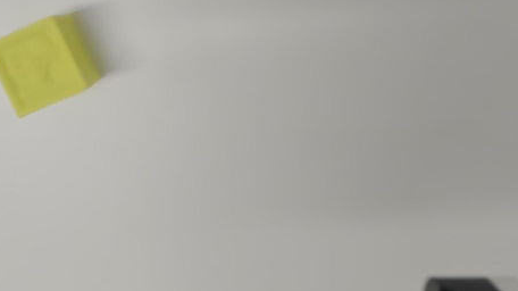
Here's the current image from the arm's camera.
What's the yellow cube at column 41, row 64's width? 0.071 m.
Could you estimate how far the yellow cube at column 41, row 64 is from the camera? 0.395 m.
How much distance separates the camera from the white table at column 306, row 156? 0.454 m.
